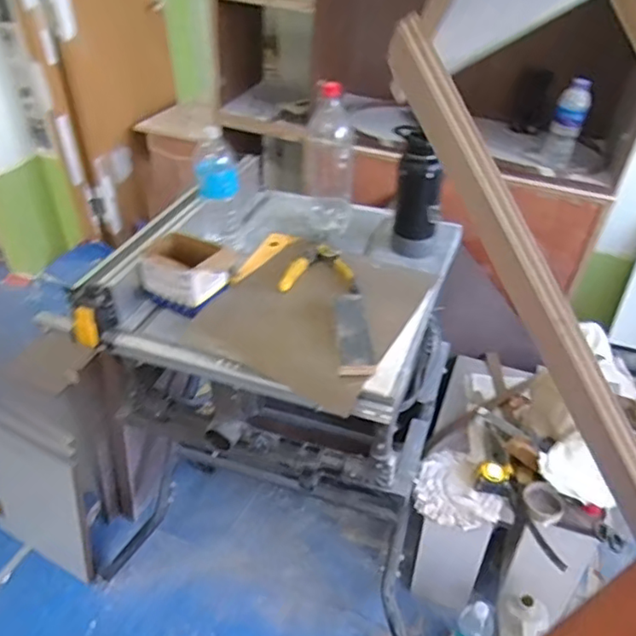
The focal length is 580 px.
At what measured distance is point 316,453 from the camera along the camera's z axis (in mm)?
1123

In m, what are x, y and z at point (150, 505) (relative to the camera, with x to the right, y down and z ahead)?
(-0.454, 0.508, 1.574)

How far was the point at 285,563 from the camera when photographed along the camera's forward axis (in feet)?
4.94

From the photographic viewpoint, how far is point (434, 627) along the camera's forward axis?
53.54 inches

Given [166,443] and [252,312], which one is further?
[166,443]

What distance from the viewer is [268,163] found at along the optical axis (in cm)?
206.4

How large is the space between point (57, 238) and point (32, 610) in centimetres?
172.2

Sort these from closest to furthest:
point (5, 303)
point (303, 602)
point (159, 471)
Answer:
point (303, 602)
point (159, 471)
point (5, 303)

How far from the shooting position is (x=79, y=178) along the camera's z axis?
103.96 inches

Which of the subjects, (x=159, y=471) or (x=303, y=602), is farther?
(x=159, y=471)

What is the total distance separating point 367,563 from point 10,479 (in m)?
1.03

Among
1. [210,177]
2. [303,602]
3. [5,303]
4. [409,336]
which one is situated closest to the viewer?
[409,336]

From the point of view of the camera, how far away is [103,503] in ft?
5.11

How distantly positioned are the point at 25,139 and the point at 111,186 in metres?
0.40

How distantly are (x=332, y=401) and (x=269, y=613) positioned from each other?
2.410ft

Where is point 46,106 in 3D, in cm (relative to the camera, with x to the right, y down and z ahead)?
(-114.3, -89.2, 244.2)

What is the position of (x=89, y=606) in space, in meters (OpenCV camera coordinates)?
(-0.583, 0.738, 1.484)

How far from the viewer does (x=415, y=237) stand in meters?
1.17

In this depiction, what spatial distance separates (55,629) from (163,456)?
1.575 feet

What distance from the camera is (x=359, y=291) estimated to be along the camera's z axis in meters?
1.02

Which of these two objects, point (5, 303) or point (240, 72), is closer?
point (240, 72)

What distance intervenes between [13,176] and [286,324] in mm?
2053

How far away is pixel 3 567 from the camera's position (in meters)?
1.63
